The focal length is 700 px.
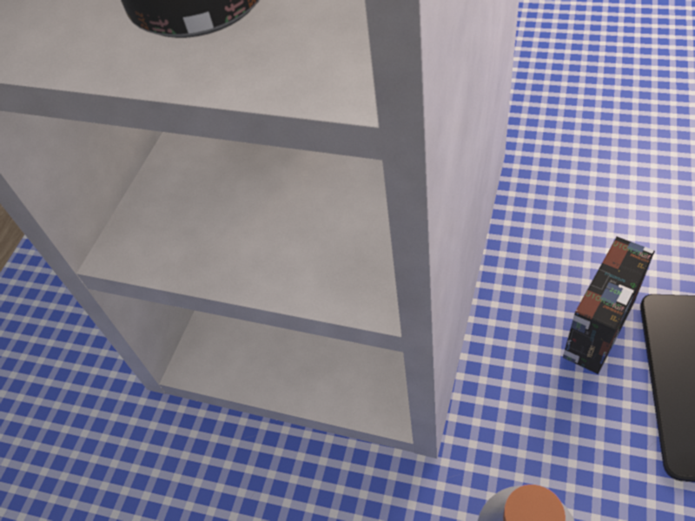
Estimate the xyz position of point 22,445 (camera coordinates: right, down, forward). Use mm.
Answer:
(-261, 148, 562)

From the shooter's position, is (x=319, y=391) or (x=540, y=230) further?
(x=540, y=230)

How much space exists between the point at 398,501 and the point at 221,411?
158 mm

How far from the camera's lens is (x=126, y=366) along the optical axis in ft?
1.948

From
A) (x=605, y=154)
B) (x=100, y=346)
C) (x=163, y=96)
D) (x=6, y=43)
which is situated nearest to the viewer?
(x=163, y=96)

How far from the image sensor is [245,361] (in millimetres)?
563

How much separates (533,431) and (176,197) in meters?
0.308

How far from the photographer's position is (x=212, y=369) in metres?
0.563

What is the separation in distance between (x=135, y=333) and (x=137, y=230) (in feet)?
0.320

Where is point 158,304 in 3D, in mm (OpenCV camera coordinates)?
(-145, 34, 539)

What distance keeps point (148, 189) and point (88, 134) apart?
0.060m

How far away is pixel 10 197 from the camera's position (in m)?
0.380

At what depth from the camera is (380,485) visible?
20.05 inches

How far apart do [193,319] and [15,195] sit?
0.779 feet

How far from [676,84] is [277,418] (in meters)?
0.522

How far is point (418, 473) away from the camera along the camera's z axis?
511 millimetres

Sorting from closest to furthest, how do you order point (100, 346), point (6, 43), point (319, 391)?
point (6, 43) < point (319, 391) < point (100, 346)

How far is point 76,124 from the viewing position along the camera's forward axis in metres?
0.413

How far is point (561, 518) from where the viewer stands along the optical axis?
35.2 cm

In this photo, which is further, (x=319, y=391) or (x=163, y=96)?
(x=319, y=391)

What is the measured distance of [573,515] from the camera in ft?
1.581

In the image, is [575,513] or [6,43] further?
[575,513]

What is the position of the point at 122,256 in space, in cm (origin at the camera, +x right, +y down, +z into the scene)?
(-14.2, -0.2, 44.0)
